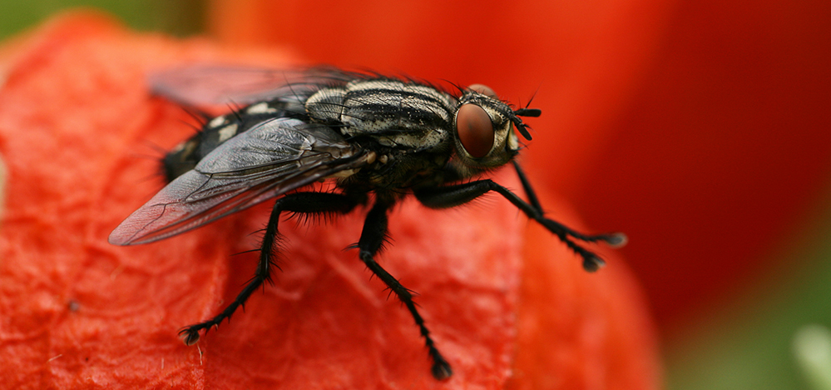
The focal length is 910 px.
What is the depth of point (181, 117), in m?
0.030
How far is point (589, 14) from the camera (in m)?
0.035
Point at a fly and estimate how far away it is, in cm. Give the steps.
Location: (338, 150)
Endpoints: (163, 162), (625, 237)
Apparent size = sqrt((625 - 163)**2 + (237 - 162)**2) = 468 px
True size ~ 1.4 cm
Depth = focal length * true size / apparent size = 910 * 1.4 / 468 = 2.7 cm
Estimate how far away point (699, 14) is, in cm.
3.5
